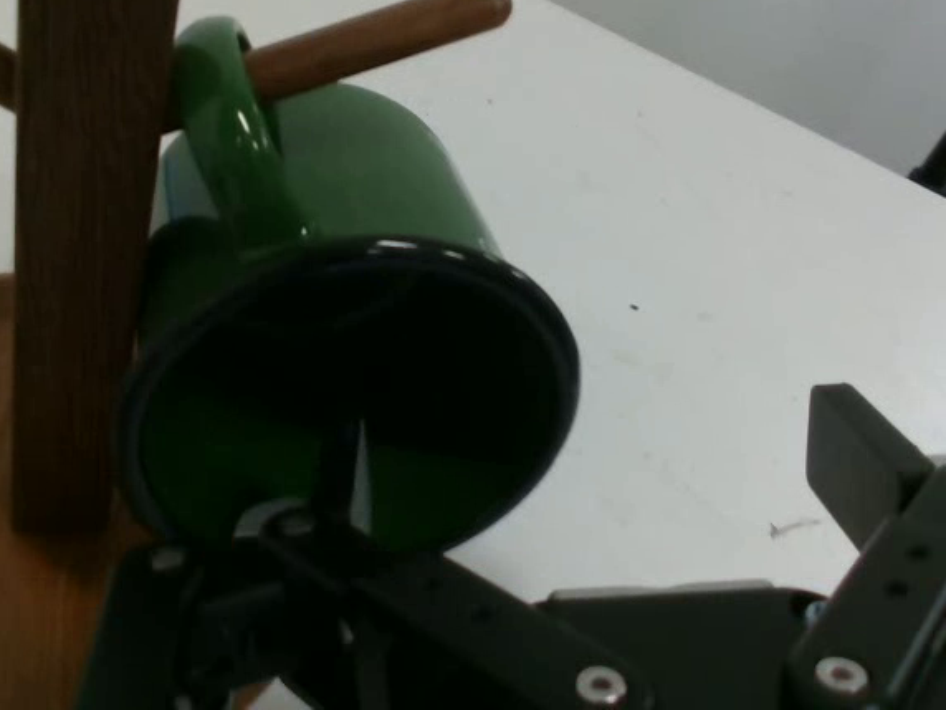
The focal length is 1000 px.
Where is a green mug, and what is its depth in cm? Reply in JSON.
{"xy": [429, 336], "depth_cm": 24.0}
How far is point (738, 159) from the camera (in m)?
0.494
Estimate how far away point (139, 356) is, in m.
0.177
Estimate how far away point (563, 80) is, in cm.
50.7
